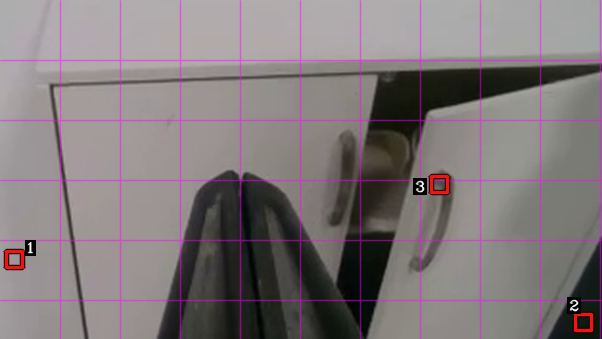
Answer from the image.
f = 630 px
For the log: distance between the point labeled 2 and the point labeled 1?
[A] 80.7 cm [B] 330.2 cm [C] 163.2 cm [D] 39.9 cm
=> A
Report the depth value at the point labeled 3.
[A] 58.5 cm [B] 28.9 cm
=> A
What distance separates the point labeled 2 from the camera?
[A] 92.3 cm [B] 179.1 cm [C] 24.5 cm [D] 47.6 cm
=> A
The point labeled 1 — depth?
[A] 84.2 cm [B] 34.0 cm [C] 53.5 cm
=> A
